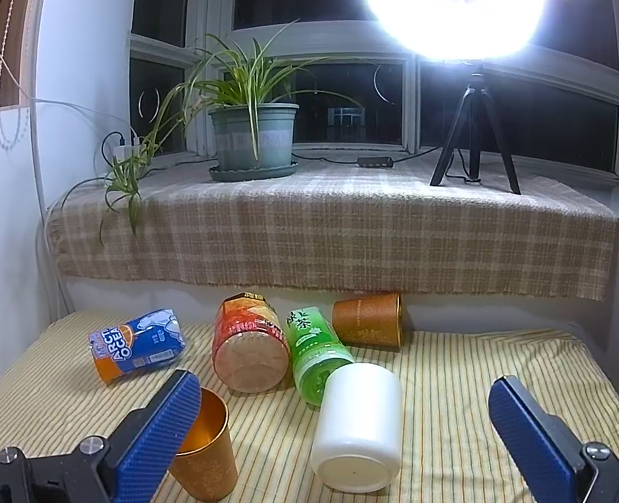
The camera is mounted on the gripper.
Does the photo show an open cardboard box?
no
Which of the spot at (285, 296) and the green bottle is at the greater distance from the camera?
the spot at (285, 296)
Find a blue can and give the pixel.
(135, 342)
